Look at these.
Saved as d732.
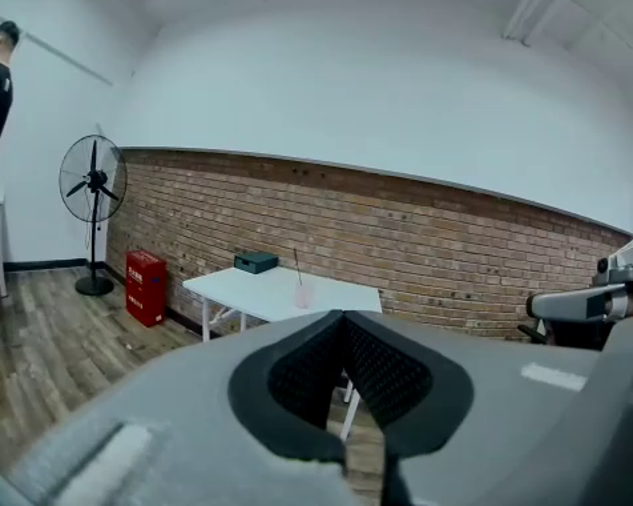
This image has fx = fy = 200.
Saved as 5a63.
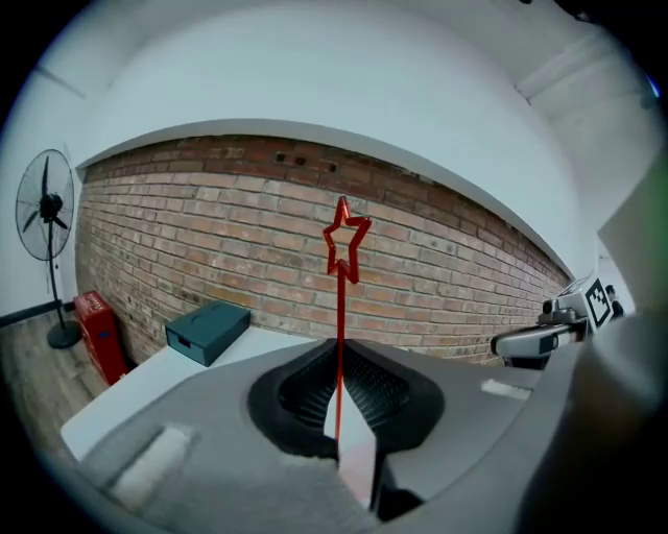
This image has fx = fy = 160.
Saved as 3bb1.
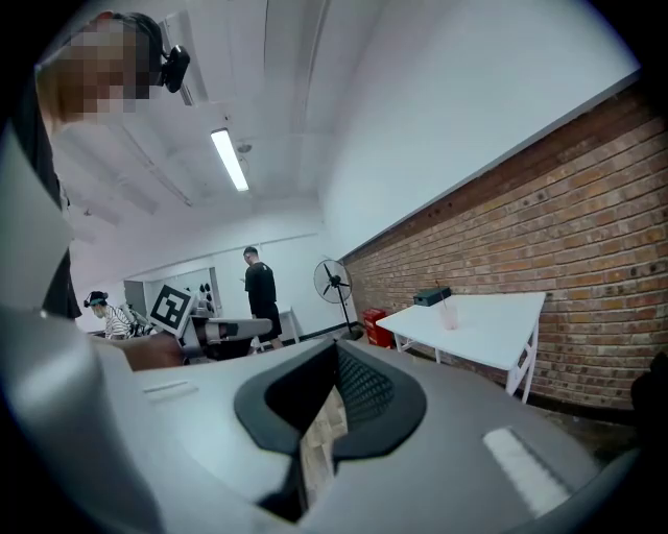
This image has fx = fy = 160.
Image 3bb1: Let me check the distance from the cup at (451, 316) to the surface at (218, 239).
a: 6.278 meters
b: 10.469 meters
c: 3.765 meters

c

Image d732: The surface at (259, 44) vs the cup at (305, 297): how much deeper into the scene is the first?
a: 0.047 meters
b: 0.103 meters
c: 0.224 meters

c

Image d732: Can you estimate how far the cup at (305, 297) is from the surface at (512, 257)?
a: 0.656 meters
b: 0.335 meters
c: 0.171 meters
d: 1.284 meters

d

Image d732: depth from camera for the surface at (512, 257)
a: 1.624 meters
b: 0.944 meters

b

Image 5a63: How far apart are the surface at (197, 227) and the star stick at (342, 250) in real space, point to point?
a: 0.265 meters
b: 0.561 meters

b

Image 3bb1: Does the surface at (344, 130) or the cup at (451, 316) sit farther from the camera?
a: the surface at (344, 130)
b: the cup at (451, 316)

a

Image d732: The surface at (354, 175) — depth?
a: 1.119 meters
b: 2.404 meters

a

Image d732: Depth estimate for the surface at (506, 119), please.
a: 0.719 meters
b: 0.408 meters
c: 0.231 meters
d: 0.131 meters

a

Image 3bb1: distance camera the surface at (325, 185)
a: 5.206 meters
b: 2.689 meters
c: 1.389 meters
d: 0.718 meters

b

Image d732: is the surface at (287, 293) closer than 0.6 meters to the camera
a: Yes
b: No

b

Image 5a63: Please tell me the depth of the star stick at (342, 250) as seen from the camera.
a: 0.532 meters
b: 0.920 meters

a

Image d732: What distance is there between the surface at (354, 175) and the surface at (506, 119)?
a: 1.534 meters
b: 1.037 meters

b

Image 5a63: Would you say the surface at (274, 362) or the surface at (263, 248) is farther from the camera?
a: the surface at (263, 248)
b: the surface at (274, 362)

a

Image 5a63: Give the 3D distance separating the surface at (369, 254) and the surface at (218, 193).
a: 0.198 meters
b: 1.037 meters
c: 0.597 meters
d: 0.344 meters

c

